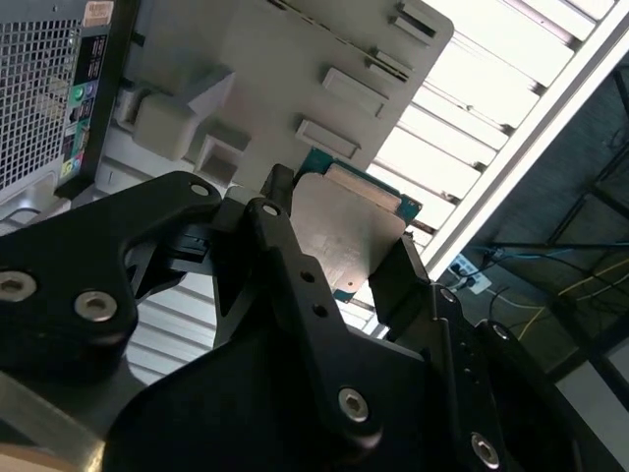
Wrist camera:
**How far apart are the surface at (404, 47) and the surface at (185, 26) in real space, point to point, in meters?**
0.177 meters.

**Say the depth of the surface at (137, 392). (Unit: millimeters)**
60 millimeters.

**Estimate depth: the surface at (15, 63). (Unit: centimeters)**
21.9 centimeters.

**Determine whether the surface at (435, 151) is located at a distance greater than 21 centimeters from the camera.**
Yes.

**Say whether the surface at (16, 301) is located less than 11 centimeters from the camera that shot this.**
Yes.

